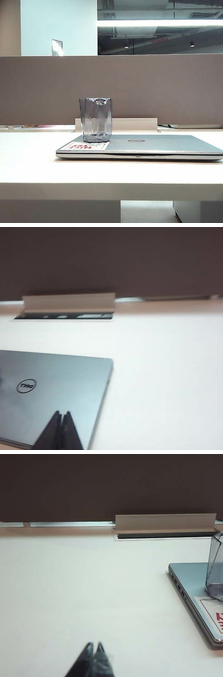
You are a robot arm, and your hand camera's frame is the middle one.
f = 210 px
Query: how much do we shift the wrist sideways to center the fingers on the oval logo at pixel (x=25, y=386)
Result: Approximately 11.5 centimeters to the left.
Query: How far in the gripper's pointing direction does the oval logo at pixel (x=25, y=386) lie beyond the fingertips?
Result: The oval logo at pixel (x=25, y=386) is 25.7 centimeters ahead.
